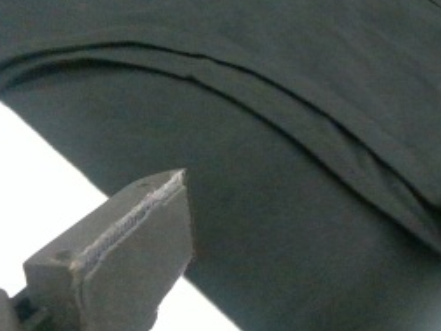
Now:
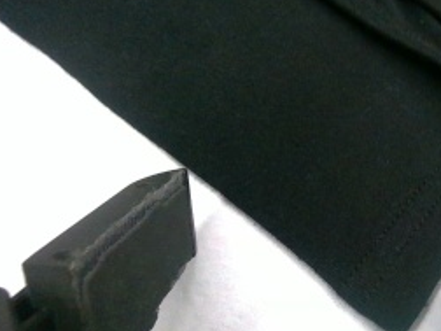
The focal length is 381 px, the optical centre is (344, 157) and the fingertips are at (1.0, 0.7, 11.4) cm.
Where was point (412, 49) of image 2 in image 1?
[384, 211]
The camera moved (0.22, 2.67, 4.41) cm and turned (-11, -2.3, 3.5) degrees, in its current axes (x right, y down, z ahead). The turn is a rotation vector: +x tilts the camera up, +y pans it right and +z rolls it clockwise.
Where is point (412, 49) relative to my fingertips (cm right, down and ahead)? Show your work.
Match in image 1: (384, 211)
Lens distortion: small
With the camera's turn undone = (384, 211) rotated by (11, 2.3, -3.5) degrees = (400, 135)
Parallax in y = 135 - 49 = 86 px
Pixels from centre = 135 - 157 = -22 px
Depth = (focal length * move down - pixels from centre * move ahead) / parallax = (381 * 2.67 - (-22) * 4.41) / 86 = (1017.27 - (-97.02)) / 86 = 1114.29 / 86 = 13.0 cm
Right of the camera = (x - centre x) * depth / focal length = (412 - 344) * 13.0 / 381 = 2.3 cm
Down from the camera = (y - centre y) * depth / focal length = (49 - 157) * 13.0 / 381 = -3.7 cm
From the fingertips = (right, down, depth) - fingertips = (2.3, -3.7, 13.0) - (1.0, 0.7, 11.4) = (1.3, -4.4, 1.6) cm
Would closing now pinch that exact spot? no
